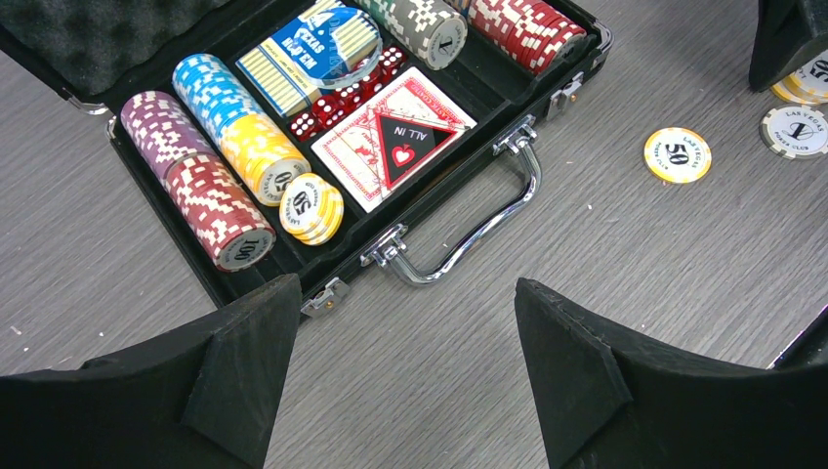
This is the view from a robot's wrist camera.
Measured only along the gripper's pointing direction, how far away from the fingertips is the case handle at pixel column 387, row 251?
Looks like 6.7 centimeters.
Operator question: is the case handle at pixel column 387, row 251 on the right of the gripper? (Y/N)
N
